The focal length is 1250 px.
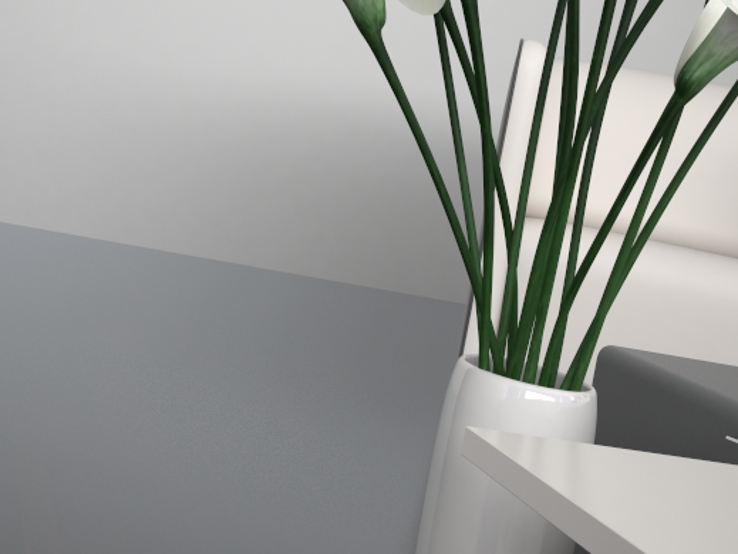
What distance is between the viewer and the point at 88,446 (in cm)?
163

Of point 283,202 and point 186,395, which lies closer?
point 186,395

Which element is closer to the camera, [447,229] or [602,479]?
[602,479]

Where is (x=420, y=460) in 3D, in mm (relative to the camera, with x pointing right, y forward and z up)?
(72, 1960, -267)

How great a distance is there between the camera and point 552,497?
2.07 ft

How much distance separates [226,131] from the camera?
3.71m

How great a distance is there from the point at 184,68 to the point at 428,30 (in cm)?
78

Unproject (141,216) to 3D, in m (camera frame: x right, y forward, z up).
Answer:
(-0.67, 3.67, 0.17)

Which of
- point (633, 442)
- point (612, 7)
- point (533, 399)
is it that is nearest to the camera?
point (612, 7)

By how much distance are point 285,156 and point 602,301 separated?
9.47ft

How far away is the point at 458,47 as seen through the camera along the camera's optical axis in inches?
36.4

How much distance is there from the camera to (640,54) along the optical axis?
408cm

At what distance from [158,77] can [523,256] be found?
1.93 metres

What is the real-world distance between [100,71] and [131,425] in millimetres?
2000

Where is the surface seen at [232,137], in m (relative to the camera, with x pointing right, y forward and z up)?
(-0.40, 3.71, 0.41)

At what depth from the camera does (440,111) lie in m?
3.90

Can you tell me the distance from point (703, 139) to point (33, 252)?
2.46 m

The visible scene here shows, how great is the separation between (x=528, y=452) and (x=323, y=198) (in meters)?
3.16

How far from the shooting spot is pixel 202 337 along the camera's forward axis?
8.28 ft

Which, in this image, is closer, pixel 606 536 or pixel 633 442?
pixel 606 536

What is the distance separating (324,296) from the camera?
3506mm

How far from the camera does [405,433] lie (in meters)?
2.11

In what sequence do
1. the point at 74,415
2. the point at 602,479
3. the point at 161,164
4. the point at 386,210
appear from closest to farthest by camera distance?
the point at 602,479 → the point at 74,415 → the point at 161,164 → the point at 386,210
